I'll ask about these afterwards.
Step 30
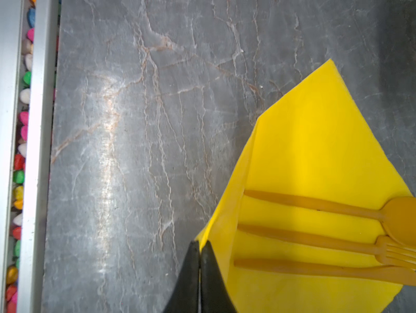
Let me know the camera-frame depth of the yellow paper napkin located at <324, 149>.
~16.2 centimeters

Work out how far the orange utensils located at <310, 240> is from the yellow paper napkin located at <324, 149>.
~7.5 centimeters

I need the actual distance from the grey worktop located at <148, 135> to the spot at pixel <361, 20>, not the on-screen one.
~23.4 centimeters

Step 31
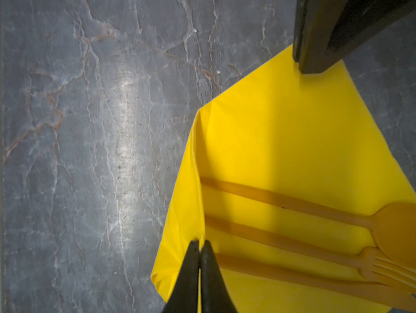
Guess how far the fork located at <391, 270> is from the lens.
~13.9 centimeters

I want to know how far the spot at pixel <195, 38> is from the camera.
~13.0 centimeters

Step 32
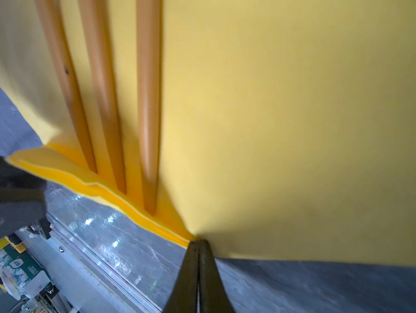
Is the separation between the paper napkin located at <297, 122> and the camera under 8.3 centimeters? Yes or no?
Yes

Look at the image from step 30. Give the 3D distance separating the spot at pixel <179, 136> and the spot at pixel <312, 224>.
~13.3 centimeters

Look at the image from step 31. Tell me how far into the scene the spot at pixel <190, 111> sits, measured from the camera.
~13.2 centimeters

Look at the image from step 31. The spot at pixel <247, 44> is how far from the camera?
~13.2 centimeters

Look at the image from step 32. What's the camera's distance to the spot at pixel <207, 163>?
~7.0 centimeters

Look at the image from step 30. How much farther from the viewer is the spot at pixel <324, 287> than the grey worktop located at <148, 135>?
~2.1 centimeters

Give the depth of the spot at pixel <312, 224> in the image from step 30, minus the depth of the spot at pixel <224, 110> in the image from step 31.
2.5 centimeters

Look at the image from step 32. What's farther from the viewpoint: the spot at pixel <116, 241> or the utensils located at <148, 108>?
The spot at pixel <116, 241>

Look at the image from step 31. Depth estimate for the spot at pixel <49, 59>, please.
~12.4 centimeters

